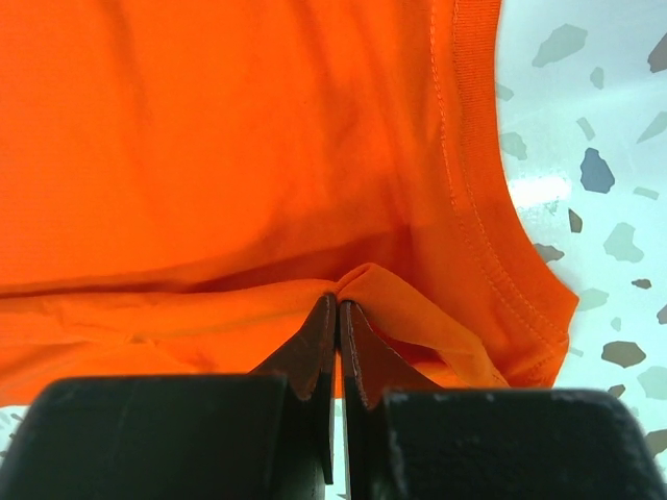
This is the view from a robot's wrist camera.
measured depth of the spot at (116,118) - 200 mm
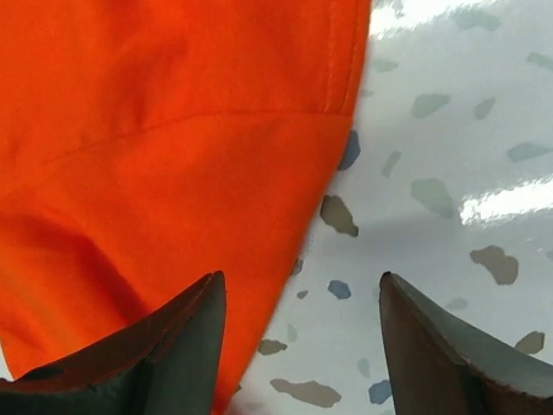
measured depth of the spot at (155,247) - 208 mm
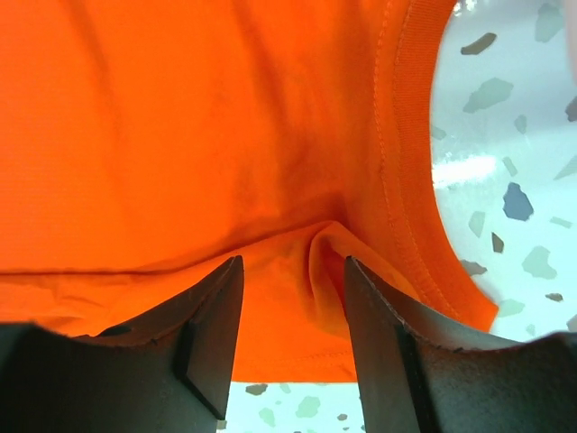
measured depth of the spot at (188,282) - 221 mm
